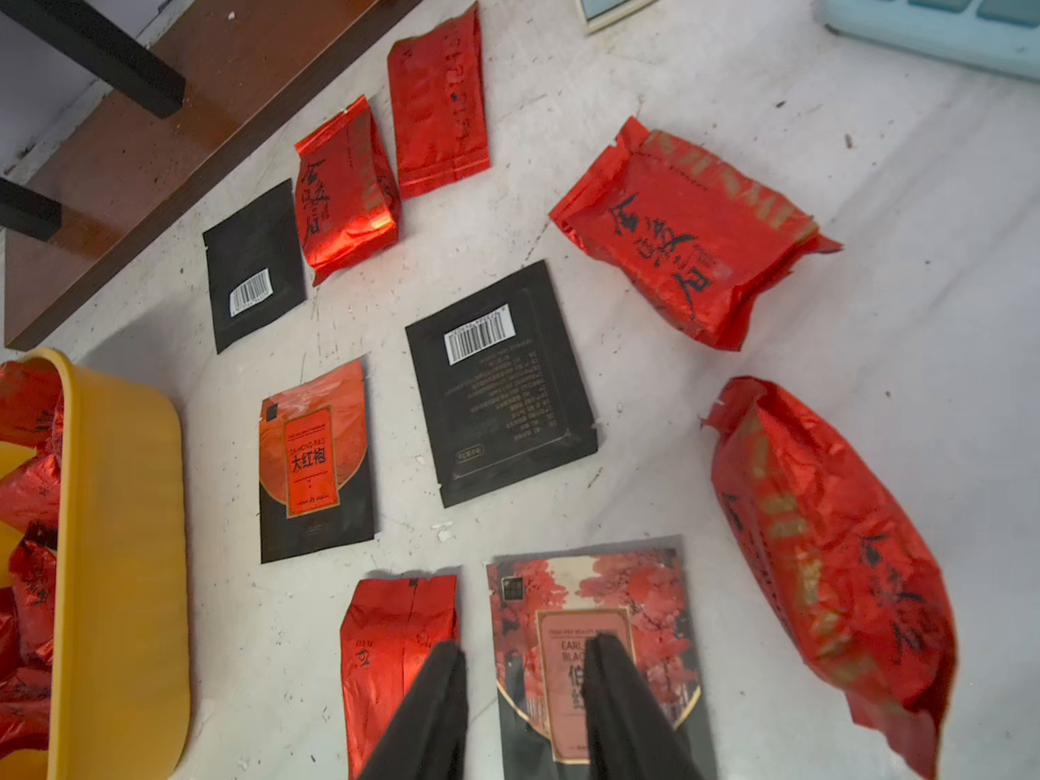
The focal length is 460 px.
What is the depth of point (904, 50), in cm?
17.3
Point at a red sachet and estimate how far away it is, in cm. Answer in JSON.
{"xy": [704, 237], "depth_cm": 16.8}
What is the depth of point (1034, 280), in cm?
14.7
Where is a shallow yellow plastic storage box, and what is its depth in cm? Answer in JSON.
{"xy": [121, 576], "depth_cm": 23.5}
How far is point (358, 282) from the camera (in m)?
0.262
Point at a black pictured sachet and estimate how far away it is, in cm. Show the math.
Pixel: (509, 414)
Endpoints: (467, 297), (524, 478)
Size in pixels = √((524 − 467)² + (478 − 297)²) = 190 px
Real size ≈ 8.8 cm
Depth = focal length × real size ÷ size in pixels = 460 × 8.8 ÷ 190 = 21.3 cm
